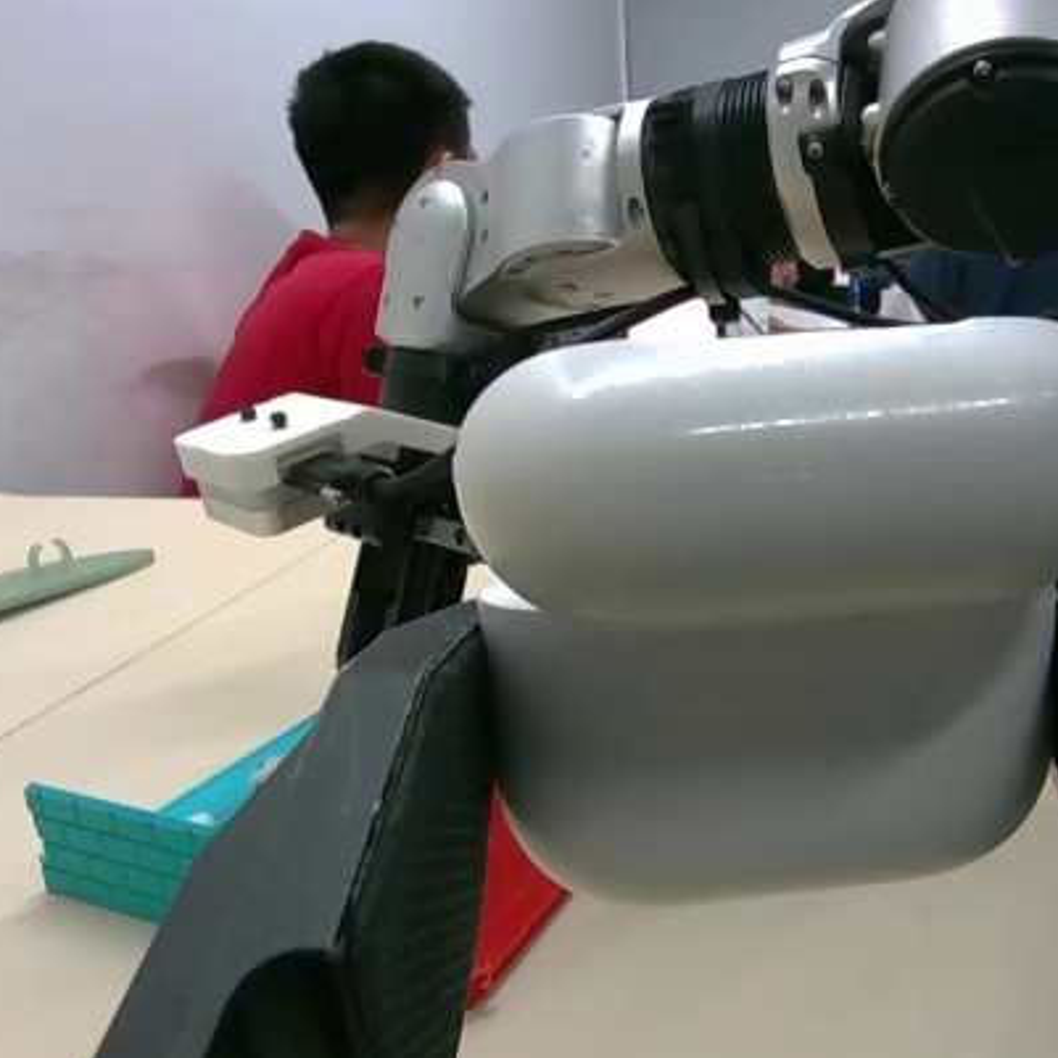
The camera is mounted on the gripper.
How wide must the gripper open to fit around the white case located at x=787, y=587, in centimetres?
Somewhere near 4.9 centimetres.

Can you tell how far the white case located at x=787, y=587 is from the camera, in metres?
The depth is 0.079 metres.

